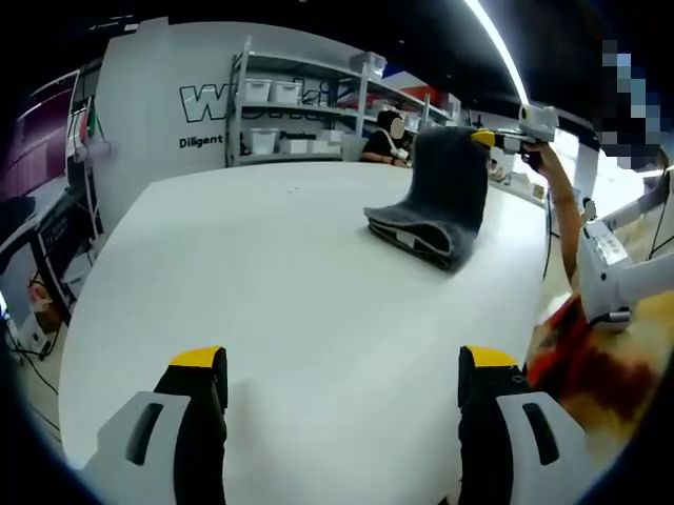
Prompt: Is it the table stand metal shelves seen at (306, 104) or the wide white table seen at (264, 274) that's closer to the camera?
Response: the wide white table

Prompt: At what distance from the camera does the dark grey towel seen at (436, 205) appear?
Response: about 15.3 inches

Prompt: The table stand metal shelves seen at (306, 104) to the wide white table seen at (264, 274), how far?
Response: about 94.5 inches

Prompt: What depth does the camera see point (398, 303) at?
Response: about 8.4 inches

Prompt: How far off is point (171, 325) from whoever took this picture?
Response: about 5.8 inches

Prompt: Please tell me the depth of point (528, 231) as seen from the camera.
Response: about 20.2 inches

